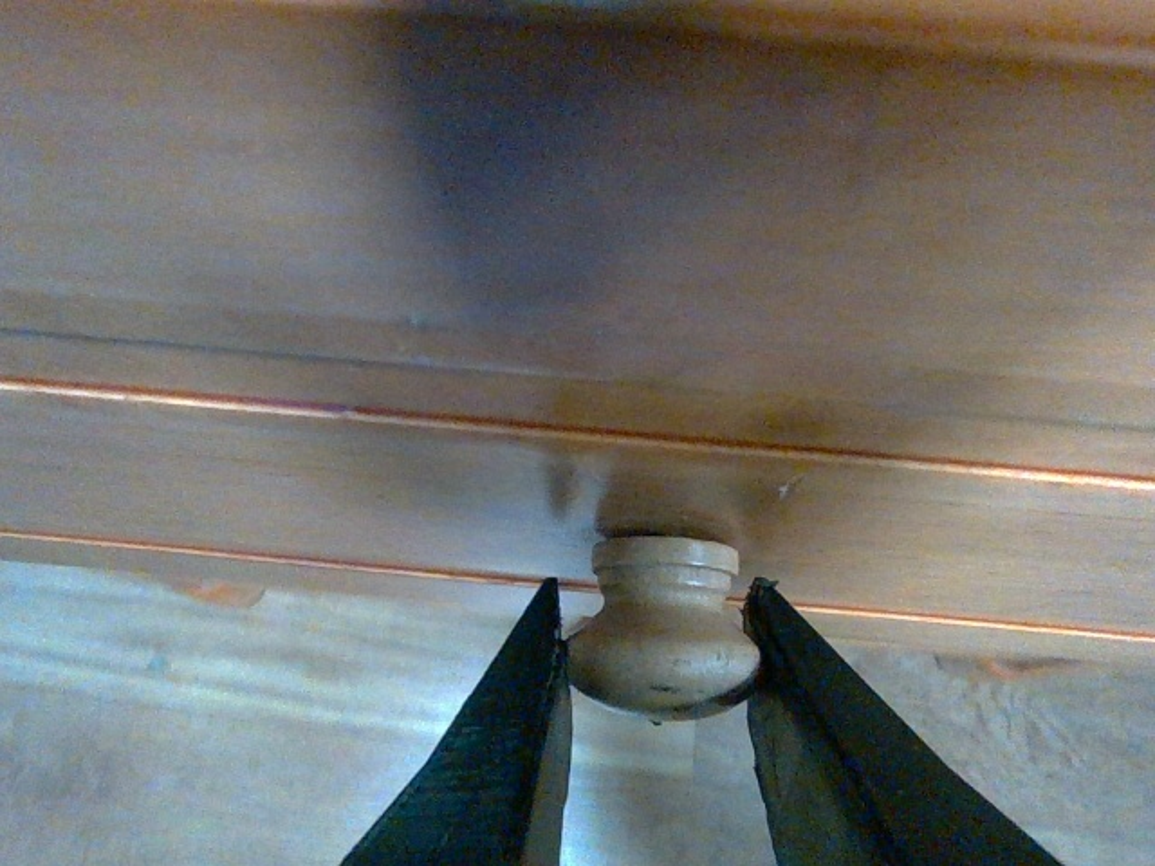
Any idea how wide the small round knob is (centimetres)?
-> 1.9 centimeters
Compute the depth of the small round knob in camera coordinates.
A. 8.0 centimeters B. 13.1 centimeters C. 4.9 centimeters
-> A.
